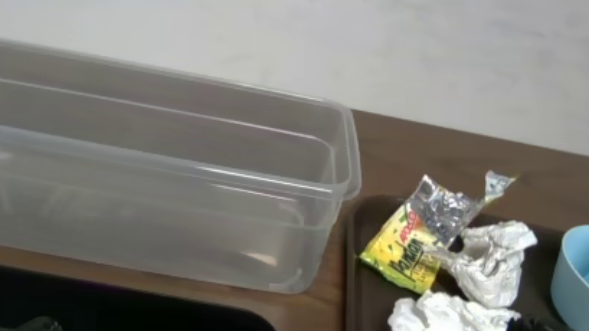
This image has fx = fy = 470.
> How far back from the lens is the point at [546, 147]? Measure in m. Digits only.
0.629
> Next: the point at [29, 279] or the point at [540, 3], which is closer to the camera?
point at [29, 279]
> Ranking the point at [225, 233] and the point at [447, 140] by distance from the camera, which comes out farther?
point at [447, 140]
